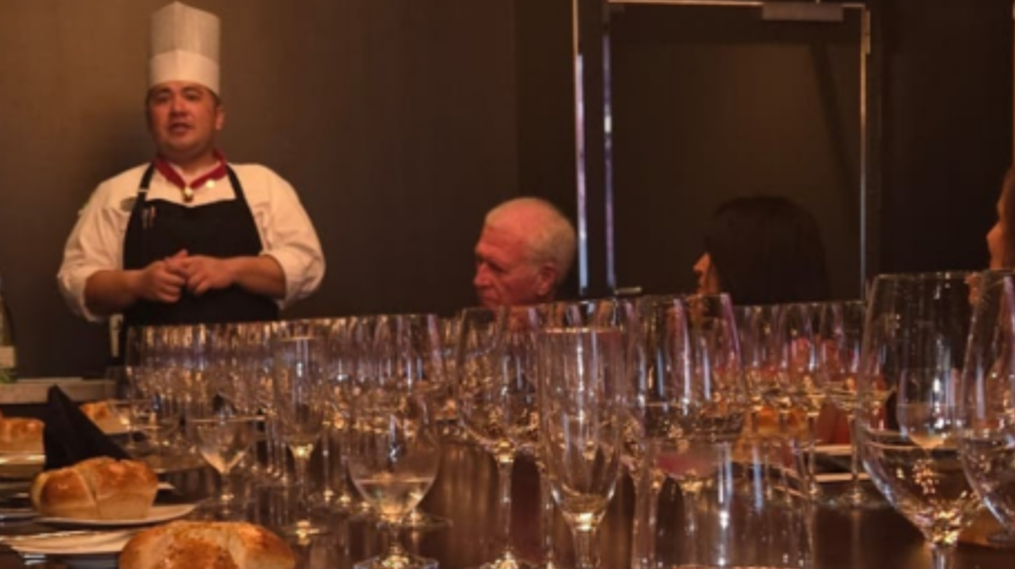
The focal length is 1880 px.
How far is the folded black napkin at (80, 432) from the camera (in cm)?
254.5
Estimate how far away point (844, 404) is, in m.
1.974
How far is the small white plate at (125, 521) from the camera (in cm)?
210.5
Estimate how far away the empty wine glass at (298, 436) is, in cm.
199.7
